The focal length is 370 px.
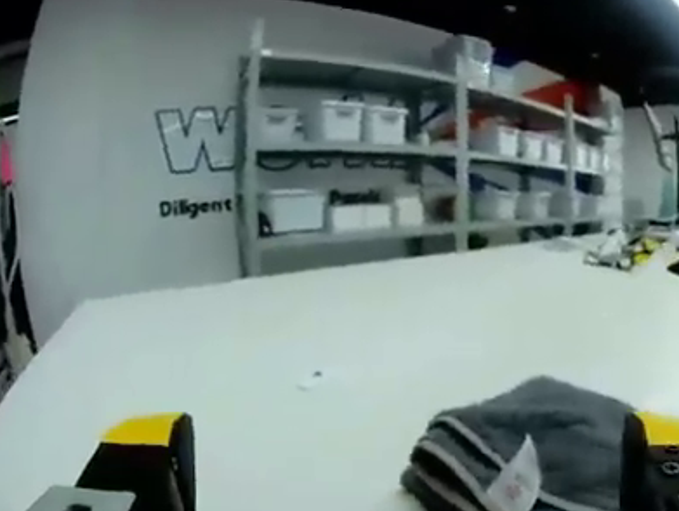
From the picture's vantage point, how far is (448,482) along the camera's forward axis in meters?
0.193

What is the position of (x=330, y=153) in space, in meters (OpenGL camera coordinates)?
(-0.082, 0.787, -2.807)

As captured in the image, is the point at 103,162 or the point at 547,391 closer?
the point at 547,391

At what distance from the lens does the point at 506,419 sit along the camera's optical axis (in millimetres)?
224

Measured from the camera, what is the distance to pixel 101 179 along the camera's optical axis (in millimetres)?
2110

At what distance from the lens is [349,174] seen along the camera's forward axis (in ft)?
9.551

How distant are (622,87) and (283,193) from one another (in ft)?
16.785

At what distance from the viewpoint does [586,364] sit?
1.316 ft

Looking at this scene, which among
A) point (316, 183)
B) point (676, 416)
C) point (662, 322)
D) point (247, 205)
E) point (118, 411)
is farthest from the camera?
point (316, 183)

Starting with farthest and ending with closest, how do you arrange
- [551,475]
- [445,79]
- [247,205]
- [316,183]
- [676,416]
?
[316,183] > [445,79] > [247,205] > [676,416] > [551,475]

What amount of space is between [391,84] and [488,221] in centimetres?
140.6

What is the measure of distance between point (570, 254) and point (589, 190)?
3733mm

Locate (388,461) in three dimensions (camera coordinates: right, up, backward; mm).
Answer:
(36, -180, -285)

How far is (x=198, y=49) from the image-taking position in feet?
7.417

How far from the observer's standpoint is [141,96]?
214.7 cm

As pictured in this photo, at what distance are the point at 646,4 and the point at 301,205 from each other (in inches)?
141.72

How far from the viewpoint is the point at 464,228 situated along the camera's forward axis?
8.616ft

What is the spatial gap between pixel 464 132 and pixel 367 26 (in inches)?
52.13

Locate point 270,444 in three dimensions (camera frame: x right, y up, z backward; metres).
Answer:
(-0.073, -0.179, -0.319)

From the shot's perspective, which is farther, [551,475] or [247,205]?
[247,205]

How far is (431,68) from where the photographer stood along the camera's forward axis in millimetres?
3046

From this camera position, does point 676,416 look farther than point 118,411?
No

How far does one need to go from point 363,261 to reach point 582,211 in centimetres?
271.7
